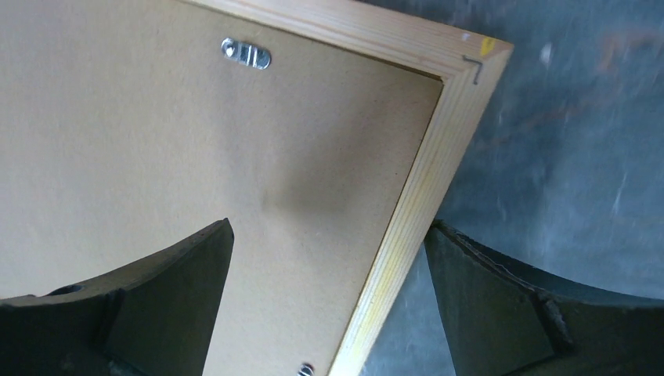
Could you estimate how far the board seen at 196,141 is from the camera?
174 mm
How far must I translate sideways so my jaws align with the board seen at 196,141?
67 mm to the left
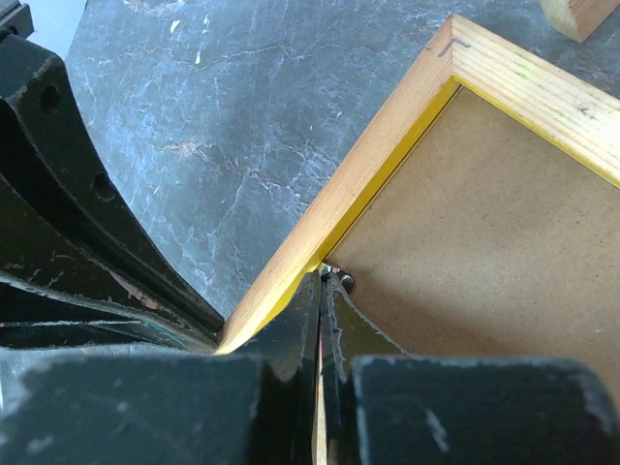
Could you estimate how far the rail seen at 362,174 is from the camera?
145 mm
How far must I translate sideways so my jaws align with the board seen at 546,291?
61 mm to the right
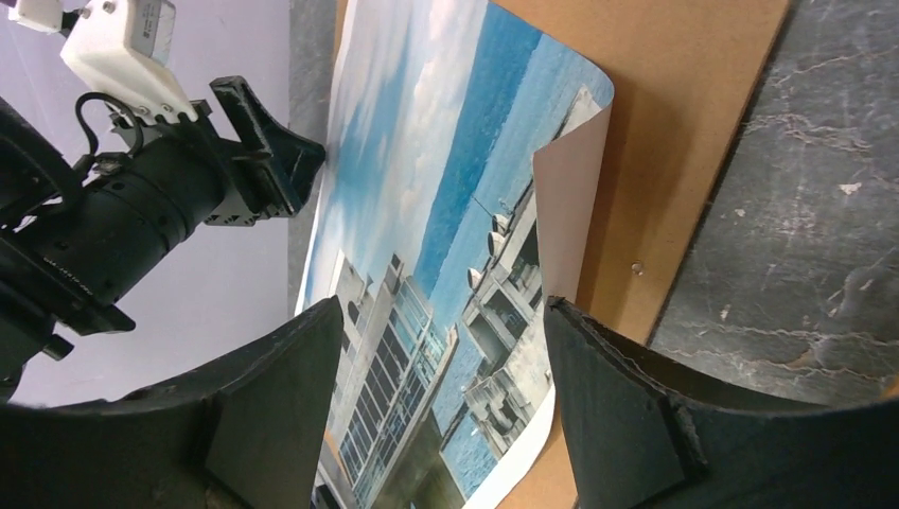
Could you estimate how far the backing board seen at 679,127 is from the camera?
151 mm
How far must I translate sideways so my jaws align with the backing board seen at 679,127?
79 mm to the right
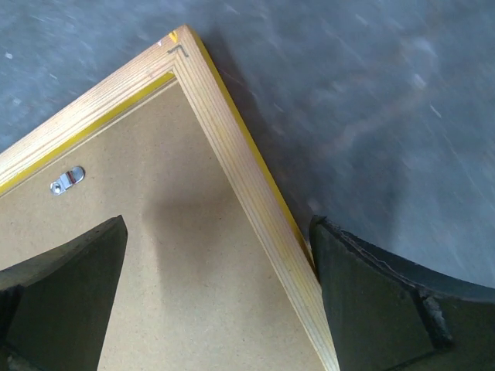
Could you estimate how far the board seen at 187,294 is from the camera?
168 mm
How far must I translate sideways so my jaws align with the board seen at 187,294?
14 mm to the left
